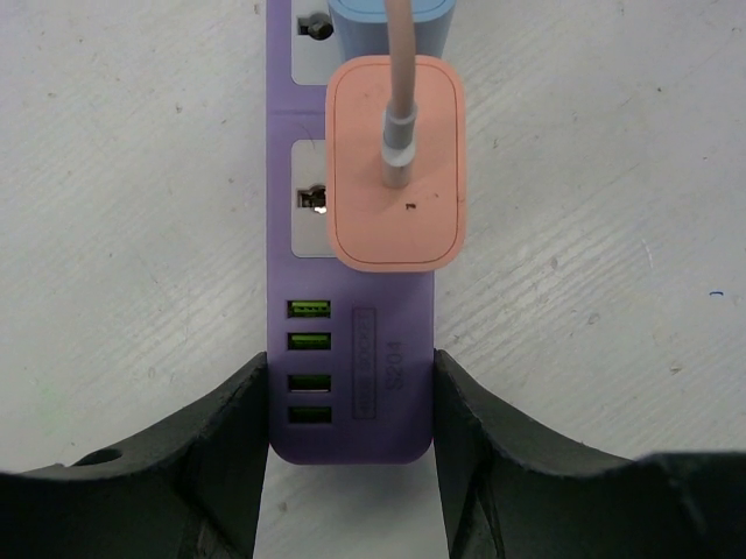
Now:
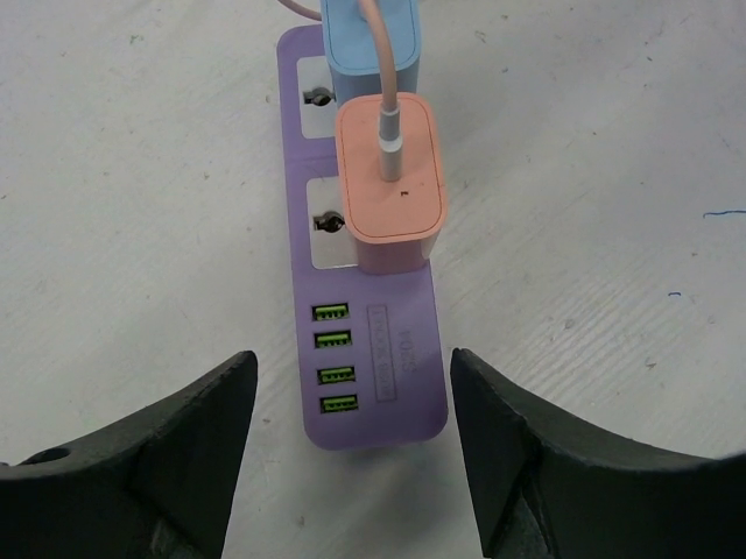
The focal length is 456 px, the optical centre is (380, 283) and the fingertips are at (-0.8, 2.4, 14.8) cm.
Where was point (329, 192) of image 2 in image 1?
[319, 159]
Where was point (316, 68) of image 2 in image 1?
out of view
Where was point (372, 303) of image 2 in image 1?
[360, 305]
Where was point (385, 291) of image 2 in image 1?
[376, 292]
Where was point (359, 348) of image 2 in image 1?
[339, 356]
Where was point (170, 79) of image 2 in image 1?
out of view
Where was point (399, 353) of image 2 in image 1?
[384, 367]
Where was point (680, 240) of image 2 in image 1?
[735, 232]
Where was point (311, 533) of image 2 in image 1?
[294, 519]
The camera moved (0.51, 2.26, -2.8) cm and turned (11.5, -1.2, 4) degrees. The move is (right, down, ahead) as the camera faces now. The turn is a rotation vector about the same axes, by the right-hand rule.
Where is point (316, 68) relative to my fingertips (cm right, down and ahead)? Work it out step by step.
Match in image 1: out of view, so can't triangulate
Depth by eye ≈ 17.0 cm
Right of the camera = (x - centre x) * depth / focal length = (316 - 380) * 17.0 / 456 = -2.4 cm
Down from the camera = (y - centre y) * depth / focal length = (68 - 283) * 17.0 / 456 = -8.0 cm
Offset = (right, down, depth) - fingertips = (-2.4, -8.0, 17.0) - (-0.8, 2.4, 14.8) = (-1.6, -10.4, 2.2) cm
Between the fingers? no
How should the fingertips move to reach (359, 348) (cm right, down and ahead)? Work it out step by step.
Match in image 1: (339, 356)
Lens distortion: small
With the camera's turn undone = (339, 356) rotated by (-11.5, 1.2, -4) degrees = (355, 457)
Disparity in y = 457 - 348 = 109 px
Pixels from centre = 457 - 283 = 174 px
Depth = (focal length * move down - pixels from centre * move ahead) / disparity = (456 * 2.26 - 174 * (-2.8)) / 109 = (1030.56 - (-487.2)) / 109 = 1517.76 / 109 = 13.9 cm
Right of the camera = (x - centre x) * depth / focal length = (359 - 380) * 13.9 / 456 = -0.6 cm
Down from the camera = (y - centre y) * depth / focal length = (348 - 283) * 13.9 / 456 = 2.0 cm
Offset = (right, down, depth) - fingertips = (-0.6, 2.0, 13.9) - (-0.8, 2.4, 14.8) = (0.2, -0.4, -0.9) cm
Between the fingers? yes
